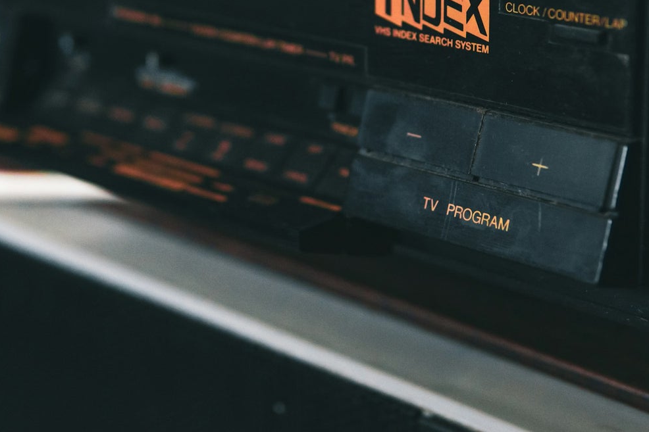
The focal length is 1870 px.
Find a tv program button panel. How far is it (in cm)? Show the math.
Pixel: (480, 219)
Opposite edges: (353, 183), (603, 252)
Apparent size = √((603 - 353)² + (252 - 183)²) = 259 px
Actual size ≈ 4.3 cm
Depth = focal length · actual size / apparent size = 1870 · 4.3 / 259 = 31.0 cm
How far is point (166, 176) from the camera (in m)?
0.363
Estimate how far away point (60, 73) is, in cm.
40.8
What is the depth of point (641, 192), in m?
0.291
